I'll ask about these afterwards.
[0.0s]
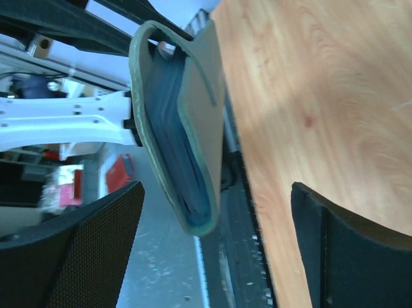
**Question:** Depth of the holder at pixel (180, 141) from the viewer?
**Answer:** Somewhere near 0.098 m.

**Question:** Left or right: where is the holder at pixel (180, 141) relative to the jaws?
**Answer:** Left, I think.

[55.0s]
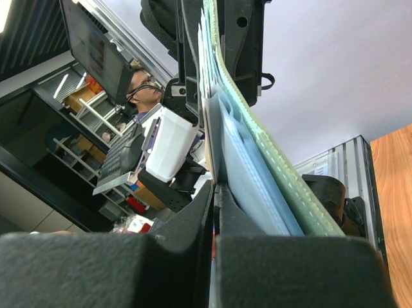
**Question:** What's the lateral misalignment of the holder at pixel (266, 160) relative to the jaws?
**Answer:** 0.019 m to the right, more or less.

